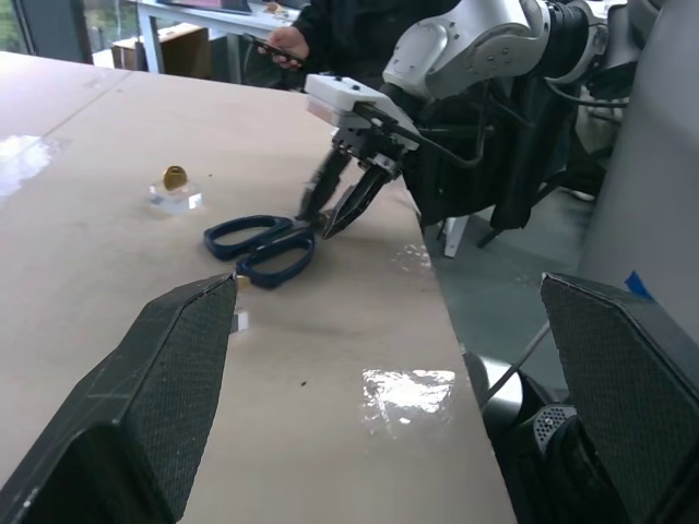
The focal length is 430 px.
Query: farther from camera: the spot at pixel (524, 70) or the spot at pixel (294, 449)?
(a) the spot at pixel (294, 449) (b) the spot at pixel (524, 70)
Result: (b)
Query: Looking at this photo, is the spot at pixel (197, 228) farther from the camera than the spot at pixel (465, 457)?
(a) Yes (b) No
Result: (a)
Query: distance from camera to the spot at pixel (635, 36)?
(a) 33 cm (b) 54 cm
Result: (a)
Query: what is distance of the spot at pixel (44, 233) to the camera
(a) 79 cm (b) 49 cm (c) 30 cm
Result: (c)
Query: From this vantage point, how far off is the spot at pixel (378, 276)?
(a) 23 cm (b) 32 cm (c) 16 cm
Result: (b)
